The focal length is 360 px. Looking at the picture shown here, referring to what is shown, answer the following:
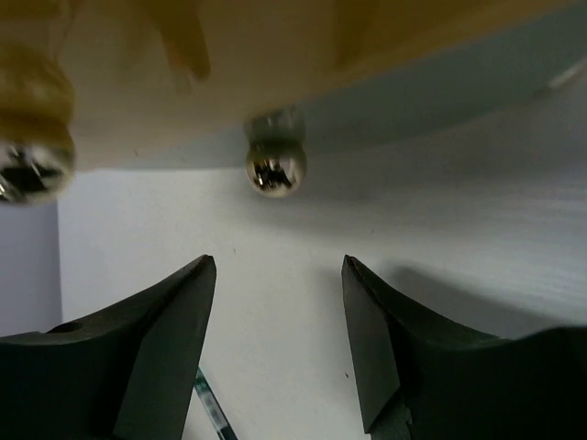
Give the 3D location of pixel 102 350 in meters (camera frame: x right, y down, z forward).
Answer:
(-0.033, 0.022, 0.062)

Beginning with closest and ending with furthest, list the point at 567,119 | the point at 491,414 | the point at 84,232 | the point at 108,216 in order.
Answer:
the point at 491,414
the point at 567,119
the point at 108,216
the point at 84,232

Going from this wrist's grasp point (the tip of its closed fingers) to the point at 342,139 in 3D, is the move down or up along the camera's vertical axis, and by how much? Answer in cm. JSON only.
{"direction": "up", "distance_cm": 6.0}

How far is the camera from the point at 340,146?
18.5 cm

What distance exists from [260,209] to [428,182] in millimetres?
113

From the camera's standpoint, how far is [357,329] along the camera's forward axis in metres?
0.12

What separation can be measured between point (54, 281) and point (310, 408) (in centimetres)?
70.4

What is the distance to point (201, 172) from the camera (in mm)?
287

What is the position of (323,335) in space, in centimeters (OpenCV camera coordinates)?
(1.6, 6.1, 20.0)

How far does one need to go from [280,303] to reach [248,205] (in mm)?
69

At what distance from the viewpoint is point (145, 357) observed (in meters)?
0.08

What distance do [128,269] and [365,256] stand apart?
33.0cm

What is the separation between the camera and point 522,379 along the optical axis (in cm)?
4.0

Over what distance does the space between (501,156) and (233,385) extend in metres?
0.23

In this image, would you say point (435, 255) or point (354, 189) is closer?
point (435, 255)

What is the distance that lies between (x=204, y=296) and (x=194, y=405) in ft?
0.75

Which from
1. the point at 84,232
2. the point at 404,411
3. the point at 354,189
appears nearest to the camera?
the point at 404,411

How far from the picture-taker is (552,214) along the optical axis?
12.1 cm

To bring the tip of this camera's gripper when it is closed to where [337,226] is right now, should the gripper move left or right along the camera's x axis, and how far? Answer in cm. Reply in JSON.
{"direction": "right", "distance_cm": 2.9}

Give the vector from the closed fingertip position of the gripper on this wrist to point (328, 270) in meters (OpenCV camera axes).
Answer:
(0.025, 0.008, 0.045)

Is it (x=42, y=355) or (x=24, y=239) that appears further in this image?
(x=24, y=239)

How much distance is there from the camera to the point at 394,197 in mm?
164

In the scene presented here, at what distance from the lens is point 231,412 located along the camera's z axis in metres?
0.27

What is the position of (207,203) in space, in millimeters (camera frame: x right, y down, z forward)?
(-67, -17, 282)

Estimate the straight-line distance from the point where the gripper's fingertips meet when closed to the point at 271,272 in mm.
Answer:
81

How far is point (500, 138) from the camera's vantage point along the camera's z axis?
0.432 feet

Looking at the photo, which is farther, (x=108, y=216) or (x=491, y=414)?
(x=108, y=216)
